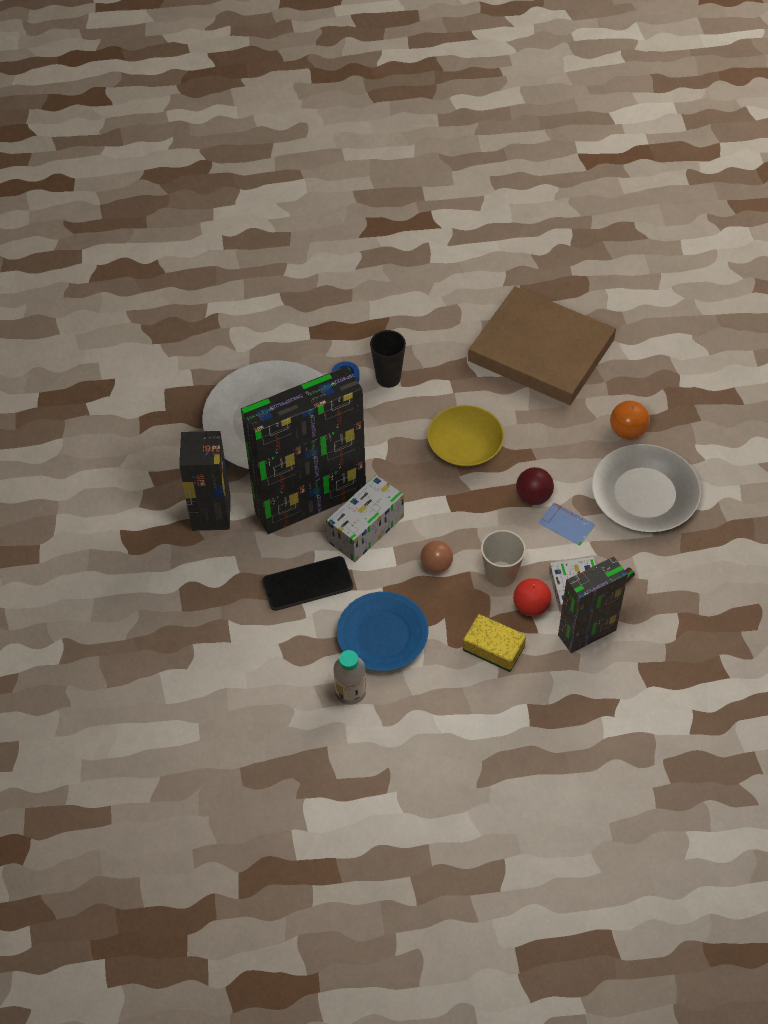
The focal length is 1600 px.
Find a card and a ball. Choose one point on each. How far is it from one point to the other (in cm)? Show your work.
Card: at (566, 523), depth ≈ 282.0 cm
Ball: at (534, 486), depth ≈ 279.4 cm
Gap in the image plane ≈ 8.7 cm
Depth gap = 282.0 - 279.4 = 2.6 cm
Straight-line distance = √(gap in the image plane² + depth gap²) = √(8.7² + 2.6²) = 9.1 cm
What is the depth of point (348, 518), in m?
2.75
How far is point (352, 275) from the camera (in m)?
3.17
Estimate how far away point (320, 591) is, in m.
2.74
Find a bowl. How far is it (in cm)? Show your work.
Position in the image: (465, 435)
Edge pixels: (427, 435), (503, 435)
Apparent size = 503 - 427 = 76 px
Physical size ≈ 13.8 cm
Depth = focal length · physical size / apparent size = 1600 · 13.8 / 76 = 290.5 cm
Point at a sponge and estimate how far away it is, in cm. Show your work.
Position in the image: (494, 642)
Edge pixels: (469, 631), (520, 654)
Apparent size = √((520 - 469)² + (654 - 631)²) = 56 px
Physical size ≈ 9.3 cm
Depth = focal length · physical size / apparent size = 1600 · 9.3 / 56 = 265.7 cm
